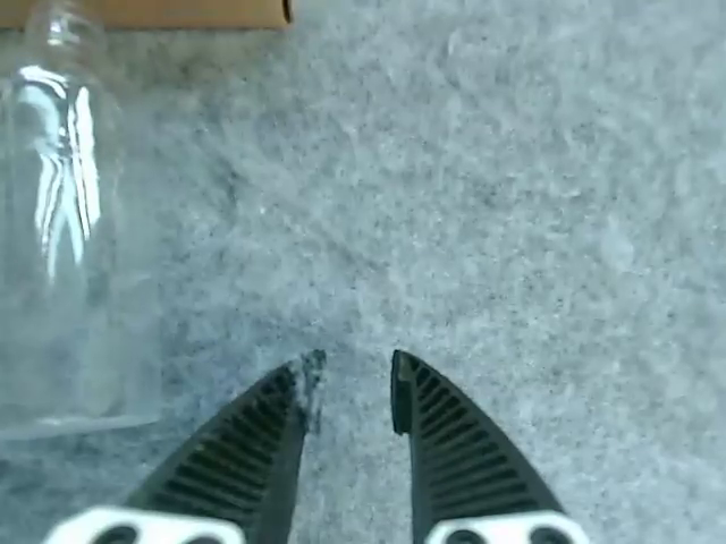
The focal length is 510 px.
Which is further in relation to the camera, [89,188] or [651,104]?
[651,104]

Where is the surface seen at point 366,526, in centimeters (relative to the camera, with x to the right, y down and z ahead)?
(-0.3, 6.6, 13.4)

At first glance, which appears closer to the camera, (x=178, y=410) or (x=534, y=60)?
(x=178, y=410)

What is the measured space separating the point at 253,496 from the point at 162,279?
0.080 meters

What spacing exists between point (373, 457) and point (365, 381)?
0.066ft

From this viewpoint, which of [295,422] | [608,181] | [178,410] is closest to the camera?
[295,422]

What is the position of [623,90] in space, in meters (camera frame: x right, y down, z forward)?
(0.082, -0.061, 0.171)

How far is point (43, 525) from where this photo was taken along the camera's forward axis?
0.420ft

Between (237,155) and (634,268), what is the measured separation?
12.5 cm

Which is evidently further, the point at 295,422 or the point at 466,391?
the point at 466,391

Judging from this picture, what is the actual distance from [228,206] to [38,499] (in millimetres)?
91

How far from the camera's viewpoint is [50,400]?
0.443ft

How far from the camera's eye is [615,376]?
14.8 cm

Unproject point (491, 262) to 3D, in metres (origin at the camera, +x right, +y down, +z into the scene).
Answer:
(0.035, -0.003, 0.153)

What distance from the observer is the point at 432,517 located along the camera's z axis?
83 mm

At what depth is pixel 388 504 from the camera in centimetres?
13.6

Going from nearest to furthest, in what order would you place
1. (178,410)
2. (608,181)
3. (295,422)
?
1. (295,422)
2. (178,410)
3. (608,181)

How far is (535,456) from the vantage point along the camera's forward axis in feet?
0.466

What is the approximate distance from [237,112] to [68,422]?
0.099m

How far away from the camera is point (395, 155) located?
0.159 meters

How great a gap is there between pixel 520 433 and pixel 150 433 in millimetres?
100

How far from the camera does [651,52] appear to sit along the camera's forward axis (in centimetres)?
17.6

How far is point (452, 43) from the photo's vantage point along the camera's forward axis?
0.170m
